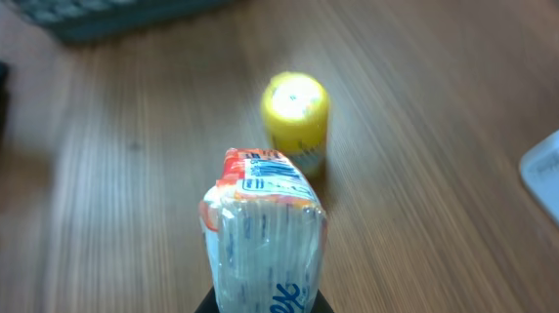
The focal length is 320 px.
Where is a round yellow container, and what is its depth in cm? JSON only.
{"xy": [295, 98], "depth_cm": 25.2}
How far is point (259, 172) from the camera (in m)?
0.082
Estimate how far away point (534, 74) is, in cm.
34.6
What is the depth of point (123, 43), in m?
0.463
